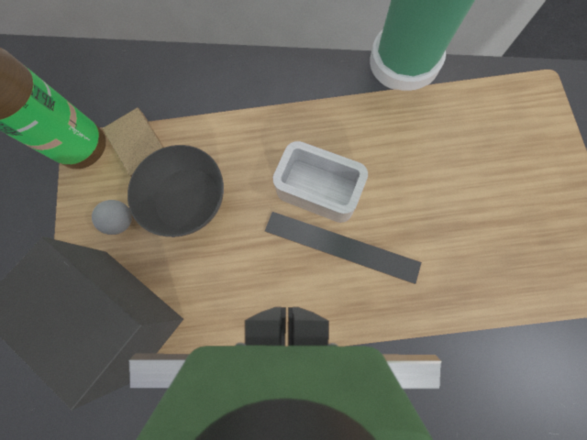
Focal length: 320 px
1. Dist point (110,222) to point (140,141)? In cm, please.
11 cm
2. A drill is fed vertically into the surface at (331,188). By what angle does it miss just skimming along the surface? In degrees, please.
90°
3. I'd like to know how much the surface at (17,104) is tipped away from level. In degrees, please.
90°
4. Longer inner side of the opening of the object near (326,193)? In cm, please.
8 cm
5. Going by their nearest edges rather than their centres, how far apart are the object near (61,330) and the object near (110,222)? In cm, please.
2 cm
